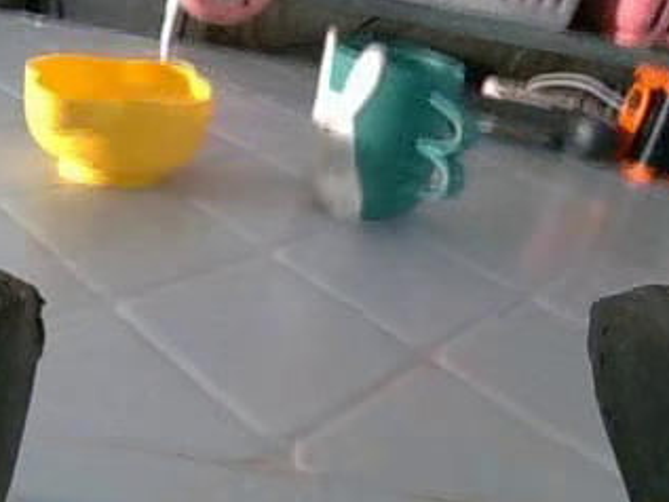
### Is the spot at pixel (117, 340) nearer the camera than the spot at pixel (98, 471) is? (Y/N)
N

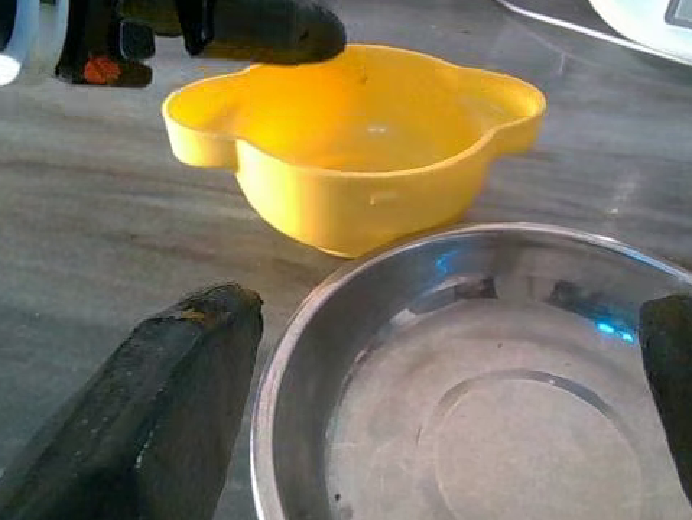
### Is the spot at pixel (389, 314) nearer the camera than the spot at pixel (295, 507) is? (Y/N)
N

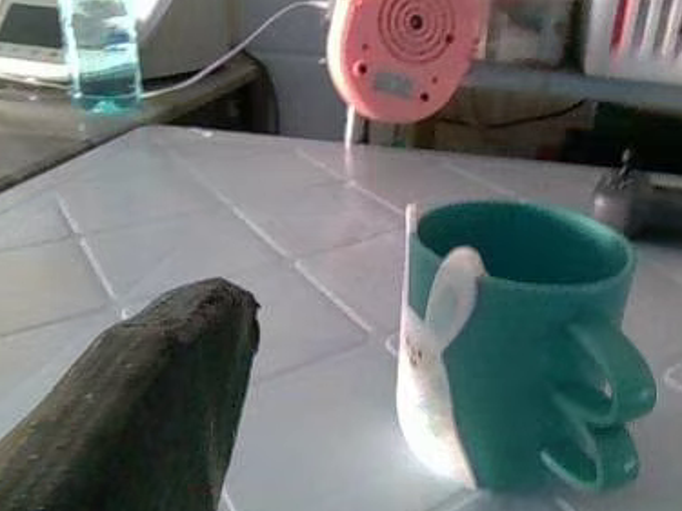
### Is the spot at pixel (601, 186) nearer the camera than the spot at pixel (86, 48) is? (Y/N)
Y

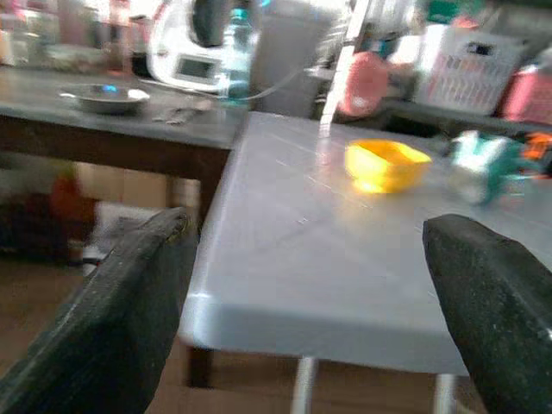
### Is the spot at pixel (306, 239) nearer the camera than the spot at pixel (218, 311) is? (Y/N)
N

